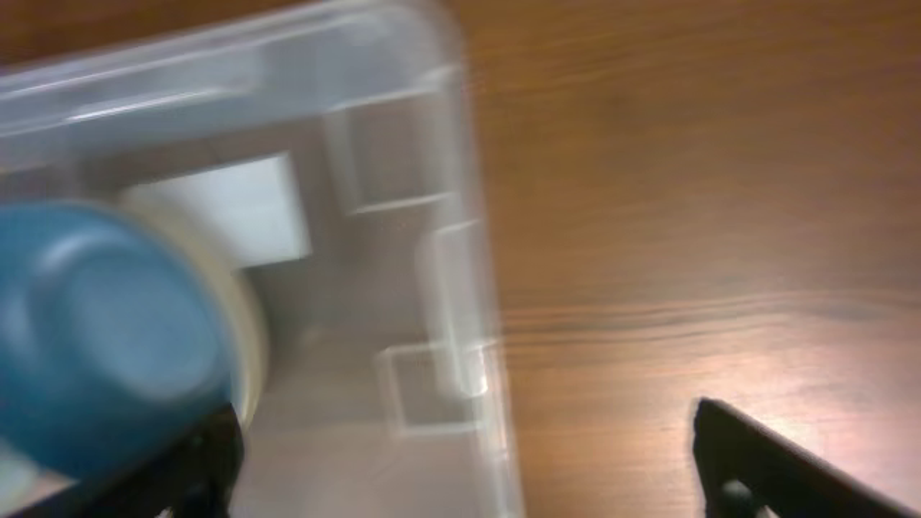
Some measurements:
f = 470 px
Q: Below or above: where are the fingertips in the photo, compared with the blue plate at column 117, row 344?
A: below
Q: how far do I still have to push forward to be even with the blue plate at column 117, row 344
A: approx. 206 mm
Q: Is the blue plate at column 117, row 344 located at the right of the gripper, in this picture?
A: nope
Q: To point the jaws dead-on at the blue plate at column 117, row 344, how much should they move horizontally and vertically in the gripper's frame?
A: 248 mm left / 126 mm down
